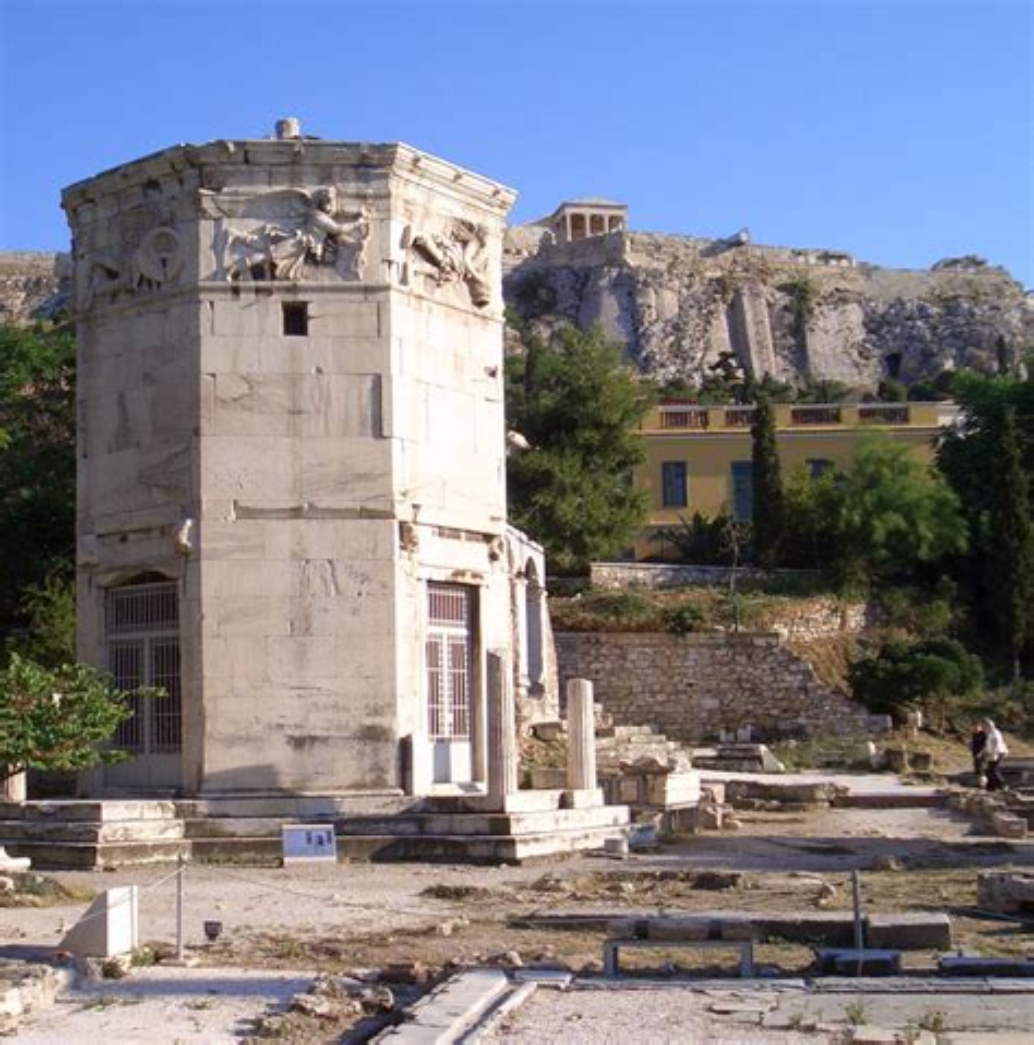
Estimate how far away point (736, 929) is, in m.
10.578
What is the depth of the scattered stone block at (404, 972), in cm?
943.8
